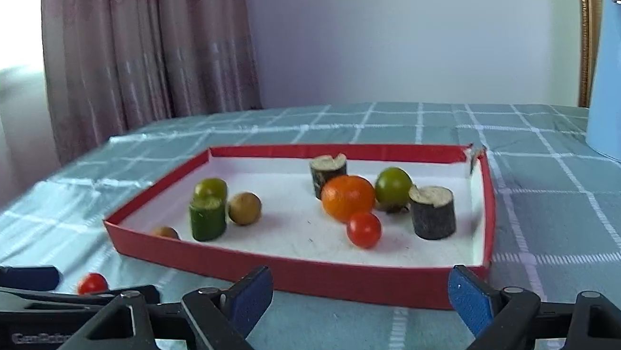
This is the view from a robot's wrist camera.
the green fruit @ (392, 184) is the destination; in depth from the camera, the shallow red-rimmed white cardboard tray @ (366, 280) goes farther
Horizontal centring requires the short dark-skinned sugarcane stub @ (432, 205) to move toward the left.
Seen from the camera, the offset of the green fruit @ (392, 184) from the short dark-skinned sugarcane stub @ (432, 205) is 1.0 inches left, 0.6 inches up and 1.9 inches forward.
